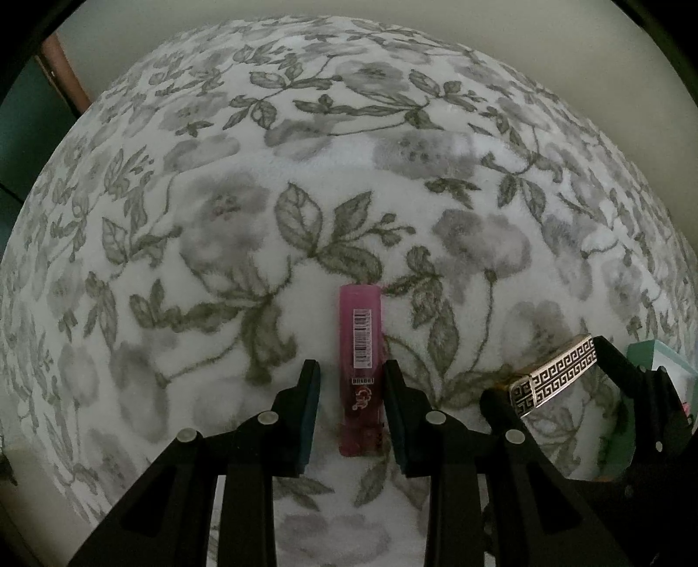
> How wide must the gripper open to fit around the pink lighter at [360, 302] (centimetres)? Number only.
1.8
